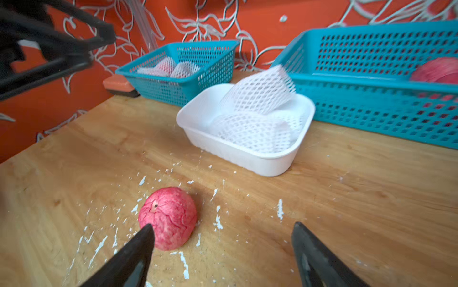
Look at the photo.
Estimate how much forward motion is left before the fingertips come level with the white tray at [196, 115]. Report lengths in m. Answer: 0.310
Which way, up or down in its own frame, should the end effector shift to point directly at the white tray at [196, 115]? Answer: down
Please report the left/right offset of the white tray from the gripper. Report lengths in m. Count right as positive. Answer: -0.070
